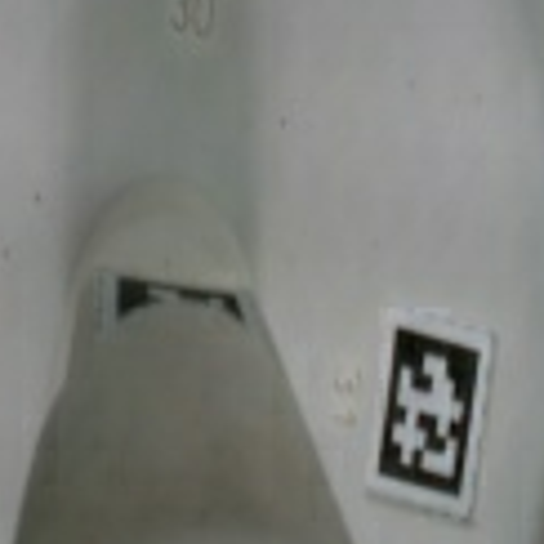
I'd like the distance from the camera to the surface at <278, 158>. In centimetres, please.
15.3

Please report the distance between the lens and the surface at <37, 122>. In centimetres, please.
14.4

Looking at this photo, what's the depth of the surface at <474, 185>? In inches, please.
6.3

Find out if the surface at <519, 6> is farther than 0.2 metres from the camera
No.

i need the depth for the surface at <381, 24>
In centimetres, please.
15.3

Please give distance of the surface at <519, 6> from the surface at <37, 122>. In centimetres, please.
10.3

